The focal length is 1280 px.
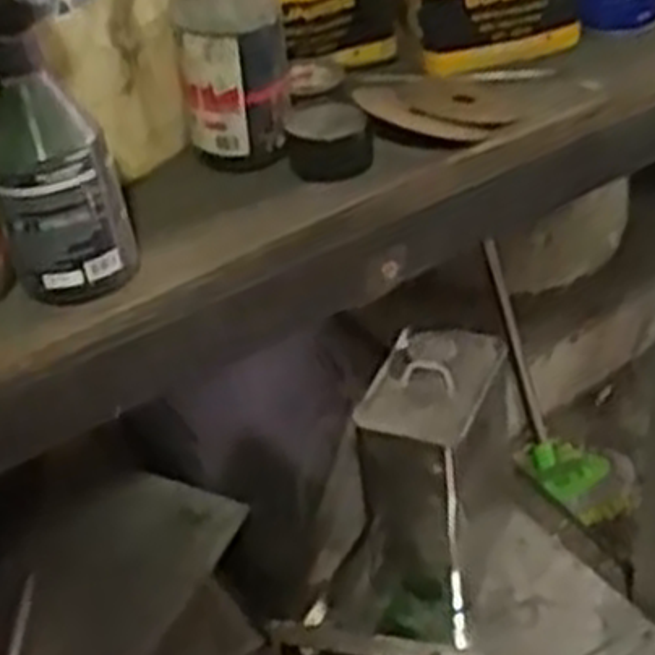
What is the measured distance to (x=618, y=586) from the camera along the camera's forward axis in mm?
1357

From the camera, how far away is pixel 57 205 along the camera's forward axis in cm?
64.5

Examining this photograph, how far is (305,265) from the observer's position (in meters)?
0.740

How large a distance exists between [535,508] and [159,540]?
591 mm

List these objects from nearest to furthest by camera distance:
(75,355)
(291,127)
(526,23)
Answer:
(75,355) < (291,127) < (526,23)

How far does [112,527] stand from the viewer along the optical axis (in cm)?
100.6

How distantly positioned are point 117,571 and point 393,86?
0.424 metres

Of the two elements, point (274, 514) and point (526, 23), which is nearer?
point (526, 23)

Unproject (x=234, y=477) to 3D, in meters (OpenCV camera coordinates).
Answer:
(-0.089, 0.146, 1.249)

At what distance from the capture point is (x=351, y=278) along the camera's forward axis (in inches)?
30.09

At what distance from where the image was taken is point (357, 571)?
1.425 metres

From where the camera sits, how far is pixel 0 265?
2.270ft

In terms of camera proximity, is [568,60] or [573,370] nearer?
[568,60]

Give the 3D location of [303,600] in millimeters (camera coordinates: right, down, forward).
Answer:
(-25, 295, 1383)

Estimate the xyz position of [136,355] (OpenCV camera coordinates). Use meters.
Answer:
(-0.102, 0.015, 0.700)

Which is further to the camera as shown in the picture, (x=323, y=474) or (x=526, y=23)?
(x=323, y=474)

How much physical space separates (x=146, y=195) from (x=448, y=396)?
19.57 inches

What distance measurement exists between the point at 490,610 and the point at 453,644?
64 millimetres

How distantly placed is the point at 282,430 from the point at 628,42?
0.587 metres

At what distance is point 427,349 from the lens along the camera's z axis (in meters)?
1.252

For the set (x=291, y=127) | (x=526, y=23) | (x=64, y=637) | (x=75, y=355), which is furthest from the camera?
(x=64, y=637)

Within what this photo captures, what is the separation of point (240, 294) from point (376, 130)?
13.0 centimetres

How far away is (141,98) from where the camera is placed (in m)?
0.749
